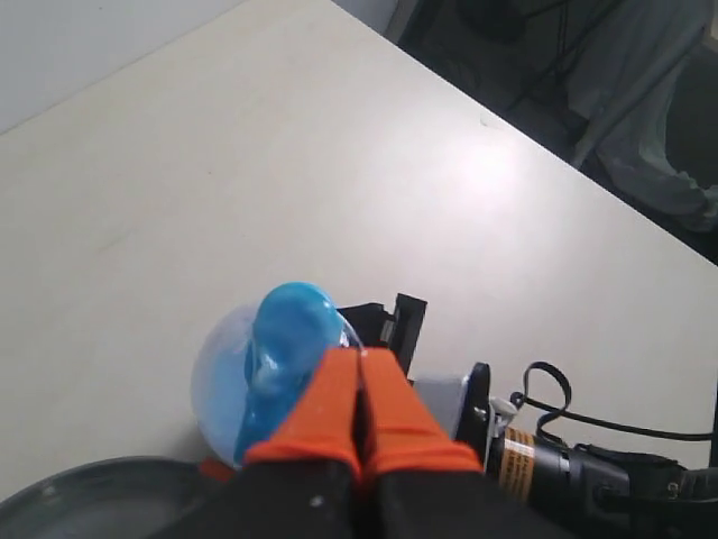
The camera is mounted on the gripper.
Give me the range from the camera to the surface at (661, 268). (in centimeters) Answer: I'd say 67.0 centimeters.
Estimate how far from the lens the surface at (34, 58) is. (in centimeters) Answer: Roughly 46.2 centimeters from the viewpoint.
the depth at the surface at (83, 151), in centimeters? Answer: 49.9 centimeters.
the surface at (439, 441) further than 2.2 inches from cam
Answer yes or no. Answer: Yes.
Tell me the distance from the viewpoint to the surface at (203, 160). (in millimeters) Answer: Estimated at 536 millimeters.
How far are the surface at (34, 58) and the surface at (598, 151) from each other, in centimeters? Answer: Estimated: 172.9 centimeters.
